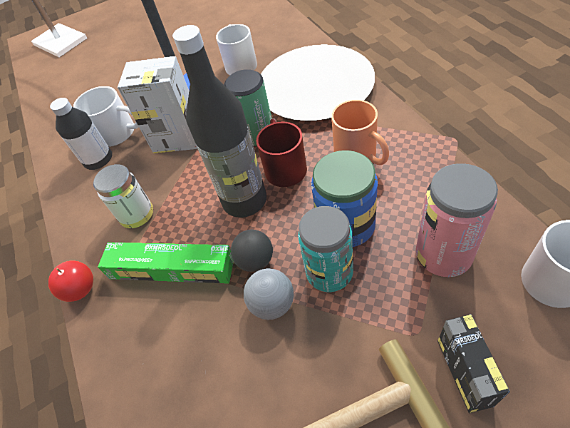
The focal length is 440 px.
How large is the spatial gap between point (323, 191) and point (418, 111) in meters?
1.286

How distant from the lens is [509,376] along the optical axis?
511mm

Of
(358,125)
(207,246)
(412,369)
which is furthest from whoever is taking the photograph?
(358,125)

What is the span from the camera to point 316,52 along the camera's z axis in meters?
0.909

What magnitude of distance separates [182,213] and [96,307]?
19.2 centimetres

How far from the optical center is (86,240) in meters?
0.720

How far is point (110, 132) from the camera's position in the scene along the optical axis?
82.4 centimetres

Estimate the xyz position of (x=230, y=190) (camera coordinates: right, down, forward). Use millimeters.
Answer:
(-81, -35, 646)

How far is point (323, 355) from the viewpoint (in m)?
0.556

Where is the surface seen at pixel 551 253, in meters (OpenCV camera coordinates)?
(0.354, 0.053, 0.581)

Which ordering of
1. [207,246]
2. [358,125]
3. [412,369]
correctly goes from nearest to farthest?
1. [412,369]
2. [207,246]
3. [358,125]

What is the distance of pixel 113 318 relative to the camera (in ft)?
2.062

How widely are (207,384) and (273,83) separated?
58.1 cm

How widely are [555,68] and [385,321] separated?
5.423 feet

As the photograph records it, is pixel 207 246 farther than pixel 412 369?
Yes

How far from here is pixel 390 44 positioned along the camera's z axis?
1.968m

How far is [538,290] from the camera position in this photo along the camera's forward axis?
0.546 m

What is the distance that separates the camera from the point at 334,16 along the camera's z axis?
216.3 centimetres

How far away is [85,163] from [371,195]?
54.0 cm

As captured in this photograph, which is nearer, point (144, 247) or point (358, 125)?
point (144, 247)

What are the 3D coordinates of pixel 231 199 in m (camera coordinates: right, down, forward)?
(-0.081, -0.022, 0.665)

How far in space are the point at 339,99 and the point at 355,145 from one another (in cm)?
18.8

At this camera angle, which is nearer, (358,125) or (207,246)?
(207,246)
